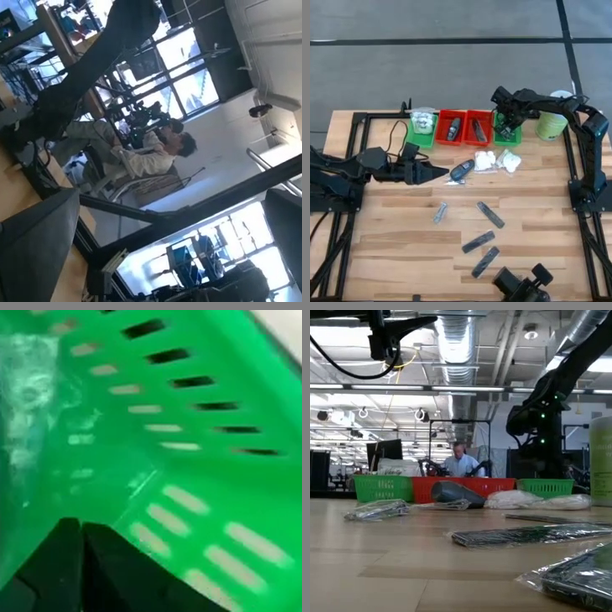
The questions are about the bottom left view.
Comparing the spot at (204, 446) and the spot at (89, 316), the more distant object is the spot at (204, 446).
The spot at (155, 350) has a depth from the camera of 3.7 in.
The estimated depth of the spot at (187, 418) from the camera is 4.4 in.
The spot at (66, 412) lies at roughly 4.8 in from the camera.
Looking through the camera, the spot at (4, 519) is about 4.8 in away.
